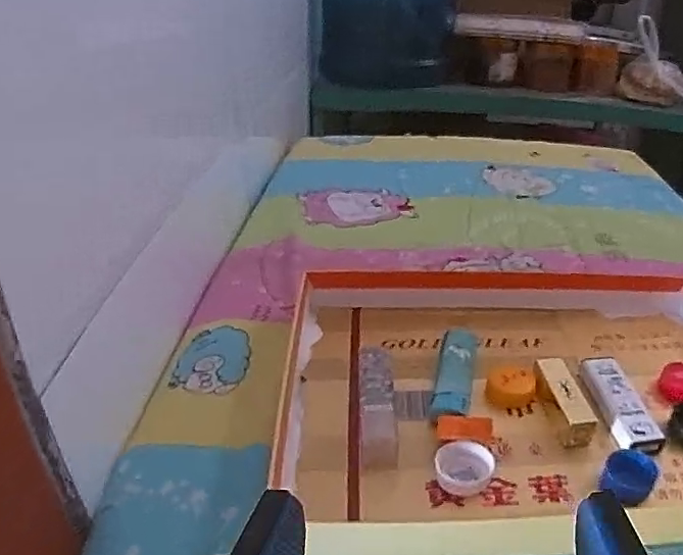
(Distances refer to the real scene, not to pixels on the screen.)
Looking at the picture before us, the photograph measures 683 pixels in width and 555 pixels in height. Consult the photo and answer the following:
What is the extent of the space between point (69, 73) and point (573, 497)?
335 mm

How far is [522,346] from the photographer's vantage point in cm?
41.9

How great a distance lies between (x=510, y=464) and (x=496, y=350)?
0.108 m

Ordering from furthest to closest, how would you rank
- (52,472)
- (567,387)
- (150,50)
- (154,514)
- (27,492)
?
1. (150,50)
2. (567,387)
3. (154,514)
4. (52,472)
5. (27,492)

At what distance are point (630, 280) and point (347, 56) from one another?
0.847 metres

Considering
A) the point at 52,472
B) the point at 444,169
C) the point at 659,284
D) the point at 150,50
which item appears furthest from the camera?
the point at 444,169

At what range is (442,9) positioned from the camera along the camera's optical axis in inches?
44.14

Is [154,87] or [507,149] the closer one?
[154,87]

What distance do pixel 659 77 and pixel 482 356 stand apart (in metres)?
0.969

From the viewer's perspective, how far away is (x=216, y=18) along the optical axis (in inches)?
20.44

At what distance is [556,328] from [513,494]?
0.558ft

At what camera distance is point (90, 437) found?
1.022 ft

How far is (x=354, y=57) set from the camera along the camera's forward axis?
3.760ft

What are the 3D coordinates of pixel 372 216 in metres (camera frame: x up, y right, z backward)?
(0.060, 0.030, -0.626)

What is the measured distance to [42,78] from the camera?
0.259m

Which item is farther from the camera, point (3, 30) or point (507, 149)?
point (507, 149)

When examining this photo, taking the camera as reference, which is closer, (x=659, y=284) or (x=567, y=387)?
(x=567, y=387)

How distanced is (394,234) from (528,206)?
0.165 metres

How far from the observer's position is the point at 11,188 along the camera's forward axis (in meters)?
0.244

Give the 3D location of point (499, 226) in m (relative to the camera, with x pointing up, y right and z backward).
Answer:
(0.051, 0.153, -0.601)

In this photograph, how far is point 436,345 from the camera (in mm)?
422

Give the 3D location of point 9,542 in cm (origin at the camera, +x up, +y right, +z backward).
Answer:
(-10.9, -15.1, -23.2)

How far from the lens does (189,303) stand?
0.479m
